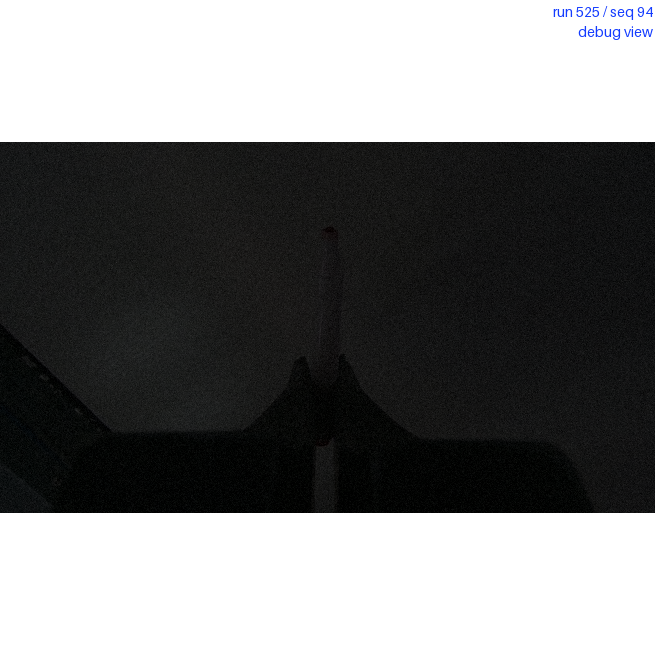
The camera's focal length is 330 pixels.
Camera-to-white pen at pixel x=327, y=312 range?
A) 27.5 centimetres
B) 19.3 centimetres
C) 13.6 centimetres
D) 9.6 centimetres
D)
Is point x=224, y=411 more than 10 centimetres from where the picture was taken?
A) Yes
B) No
A)
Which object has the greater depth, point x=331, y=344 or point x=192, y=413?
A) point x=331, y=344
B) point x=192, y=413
B)
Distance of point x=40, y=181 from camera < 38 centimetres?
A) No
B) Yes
B)
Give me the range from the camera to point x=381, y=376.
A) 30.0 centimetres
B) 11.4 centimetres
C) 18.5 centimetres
C)
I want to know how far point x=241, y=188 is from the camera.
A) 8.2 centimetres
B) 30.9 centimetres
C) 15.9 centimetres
C)
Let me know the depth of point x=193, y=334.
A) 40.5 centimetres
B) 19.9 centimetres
B)
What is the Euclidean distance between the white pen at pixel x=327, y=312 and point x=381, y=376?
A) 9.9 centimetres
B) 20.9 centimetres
A)
